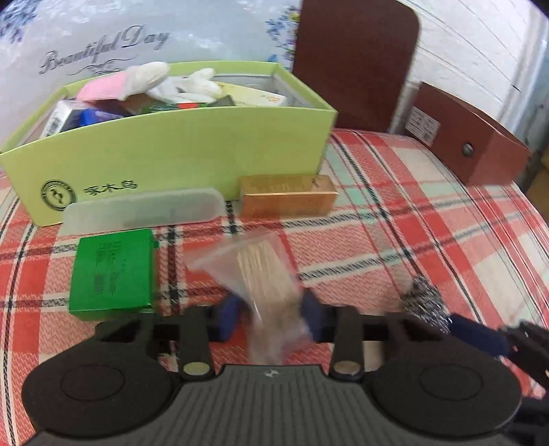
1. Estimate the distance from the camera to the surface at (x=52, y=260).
approx. 15.2 centimeters
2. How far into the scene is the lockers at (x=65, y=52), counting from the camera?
no lockers in this image
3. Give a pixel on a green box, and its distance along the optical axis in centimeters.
(x=178, y=148), 16.5 centimeters
